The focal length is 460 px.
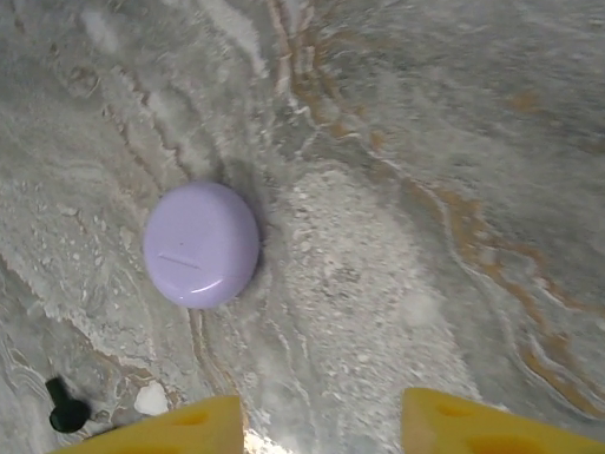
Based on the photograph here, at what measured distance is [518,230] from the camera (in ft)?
0.47

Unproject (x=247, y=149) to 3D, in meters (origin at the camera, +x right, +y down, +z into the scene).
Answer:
(-0.022, -0.031, 0.188)

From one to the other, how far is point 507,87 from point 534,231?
4.7cm

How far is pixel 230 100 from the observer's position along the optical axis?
0.19 metres

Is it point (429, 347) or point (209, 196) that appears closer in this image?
point (429, 347)

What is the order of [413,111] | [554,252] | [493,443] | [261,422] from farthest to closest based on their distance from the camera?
[261,422]
[413,111]
[554,252]
[493,443]

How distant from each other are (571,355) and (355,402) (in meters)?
0.07

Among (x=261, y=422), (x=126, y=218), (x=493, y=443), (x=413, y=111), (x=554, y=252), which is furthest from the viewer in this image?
(x=126, y=218)

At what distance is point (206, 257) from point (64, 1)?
0.17m

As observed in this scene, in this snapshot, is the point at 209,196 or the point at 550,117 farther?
the point at 209,196

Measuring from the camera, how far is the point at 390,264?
0.16 metres

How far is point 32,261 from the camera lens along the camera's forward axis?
24.5cm

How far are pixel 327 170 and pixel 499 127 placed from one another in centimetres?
6.1

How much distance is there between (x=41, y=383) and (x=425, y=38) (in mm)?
243

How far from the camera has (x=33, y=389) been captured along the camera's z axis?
0.24m

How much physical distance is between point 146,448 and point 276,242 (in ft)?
0.37

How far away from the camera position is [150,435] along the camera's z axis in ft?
0.24

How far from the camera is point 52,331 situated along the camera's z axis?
0.774 feet

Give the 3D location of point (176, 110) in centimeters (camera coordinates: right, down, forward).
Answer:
(-5.6, -5.1, 20.6)

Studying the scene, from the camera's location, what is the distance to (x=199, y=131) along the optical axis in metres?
0.20

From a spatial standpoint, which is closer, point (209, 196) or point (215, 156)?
point (209, 196)

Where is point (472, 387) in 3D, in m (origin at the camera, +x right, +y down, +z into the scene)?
(0.055, 0.052, 0.146)

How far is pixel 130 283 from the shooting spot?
21.4 centimetres
